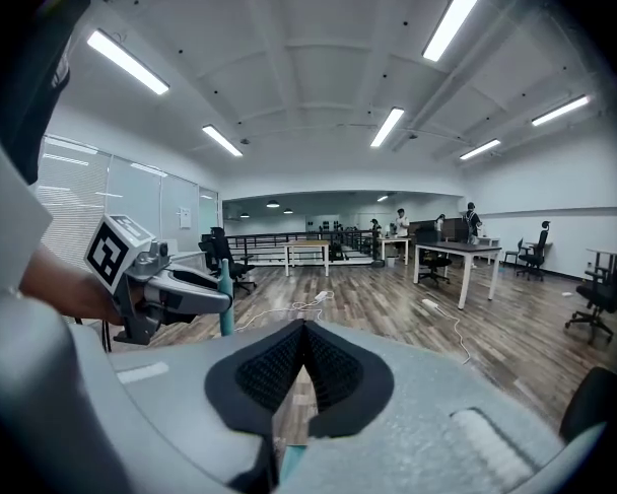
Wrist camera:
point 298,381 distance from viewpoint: 0.81 m
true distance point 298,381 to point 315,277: 2.41 m
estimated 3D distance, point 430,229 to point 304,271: 2.87 m
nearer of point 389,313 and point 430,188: point 389,313
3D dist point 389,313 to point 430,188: 4.32 m
